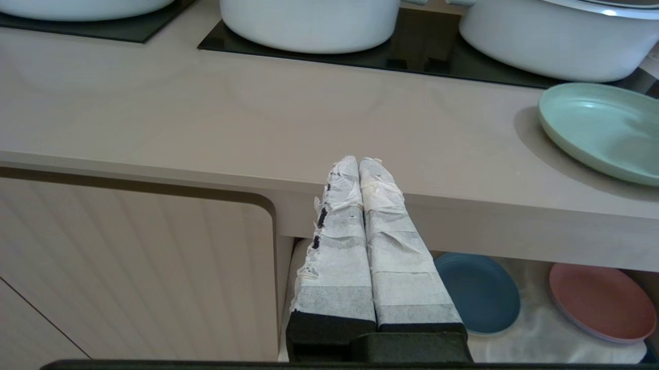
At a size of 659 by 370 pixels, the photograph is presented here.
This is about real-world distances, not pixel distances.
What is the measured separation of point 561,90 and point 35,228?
0.72 metres

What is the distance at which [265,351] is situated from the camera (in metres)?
0.63

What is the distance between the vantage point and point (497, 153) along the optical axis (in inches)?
15.66

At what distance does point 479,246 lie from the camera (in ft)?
1.32

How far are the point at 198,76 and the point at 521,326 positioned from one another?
774 mm

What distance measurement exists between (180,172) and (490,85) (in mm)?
481

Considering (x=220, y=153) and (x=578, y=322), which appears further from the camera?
(x=578, y=322)

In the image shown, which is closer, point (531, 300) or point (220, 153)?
point (220, 153)

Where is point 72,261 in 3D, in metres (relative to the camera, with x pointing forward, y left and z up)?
(0.450, 0.349, -0.099)

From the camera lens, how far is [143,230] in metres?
0.39

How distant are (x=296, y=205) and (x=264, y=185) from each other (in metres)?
0.05

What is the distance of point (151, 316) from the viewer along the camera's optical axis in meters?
0.55

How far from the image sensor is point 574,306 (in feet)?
2.41

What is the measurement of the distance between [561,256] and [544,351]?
40.3cm

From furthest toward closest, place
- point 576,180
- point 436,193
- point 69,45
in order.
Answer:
1. point 69,45
2. point 576,180
3. point 436,193

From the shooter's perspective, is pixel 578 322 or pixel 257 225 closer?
pixel 257 225

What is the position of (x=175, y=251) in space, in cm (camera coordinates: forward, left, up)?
(41.7, 19.3, -7.8)

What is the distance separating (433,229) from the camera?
37.9 centimetres

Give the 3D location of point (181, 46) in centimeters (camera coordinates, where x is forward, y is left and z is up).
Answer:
(52.9, 23.5, 22.6)

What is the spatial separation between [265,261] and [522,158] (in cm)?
33.6

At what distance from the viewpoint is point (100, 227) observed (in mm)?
394

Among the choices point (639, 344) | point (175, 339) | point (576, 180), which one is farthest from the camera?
point (639, 344)

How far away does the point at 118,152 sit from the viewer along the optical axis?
0.33m
